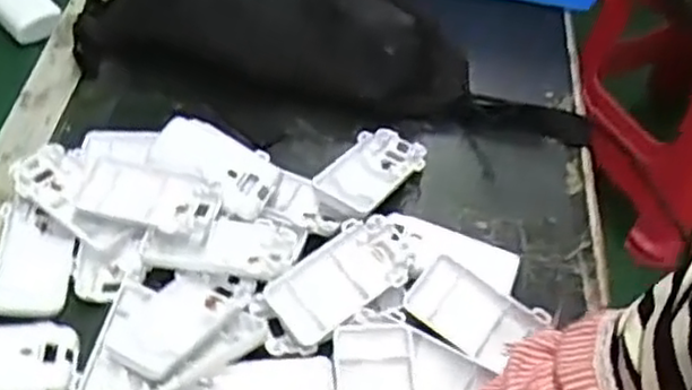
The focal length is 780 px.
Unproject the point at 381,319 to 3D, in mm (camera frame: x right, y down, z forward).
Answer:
(21, 74, 469)

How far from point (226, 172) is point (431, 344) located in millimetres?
172

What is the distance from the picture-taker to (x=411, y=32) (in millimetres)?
616

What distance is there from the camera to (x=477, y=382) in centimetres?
44.8

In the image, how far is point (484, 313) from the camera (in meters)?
0.484

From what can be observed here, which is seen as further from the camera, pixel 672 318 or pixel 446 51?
pixel 446 51

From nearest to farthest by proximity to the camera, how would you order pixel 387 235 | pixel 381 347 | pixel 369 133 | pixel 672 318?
pixel 672 318, pixel 381 347, pixel 387 235, pixel 369 133

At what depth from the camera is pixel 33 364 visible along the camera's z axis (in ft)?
1.469

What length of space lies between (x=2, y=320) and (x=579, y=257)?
0.373 meters

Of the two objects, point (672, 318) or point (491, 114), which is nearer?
point (672, 318)

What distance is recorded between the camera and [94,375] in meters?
0.426

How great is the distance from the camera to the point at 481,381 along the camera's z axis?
44.9 centimetres

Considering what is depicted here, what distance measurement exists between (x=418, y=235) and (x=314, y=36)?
18.4 cm

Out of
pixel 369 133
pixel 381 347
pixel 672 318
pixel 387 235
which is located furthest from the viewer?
pixel 369 133

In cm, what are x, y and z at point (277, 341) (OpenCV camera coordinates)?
(-4.1, 8.8, 46.7)

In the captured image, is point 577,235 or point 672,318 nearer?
point 672,318

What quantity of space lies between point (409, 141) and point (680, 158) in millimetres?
972

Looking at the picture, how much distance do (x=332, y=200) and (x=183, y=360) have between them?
0.150m

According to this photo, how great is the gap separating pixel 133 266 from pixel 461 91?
27.7cm

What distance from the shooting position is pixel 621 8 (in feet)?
4.216

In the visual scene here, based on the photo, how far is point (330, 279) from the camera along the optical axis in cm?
47.9

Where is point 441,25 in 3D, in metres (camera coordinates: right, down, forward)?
(0.079, -0.140, 0.648)

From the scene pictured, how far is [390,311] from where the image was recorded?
479 mm
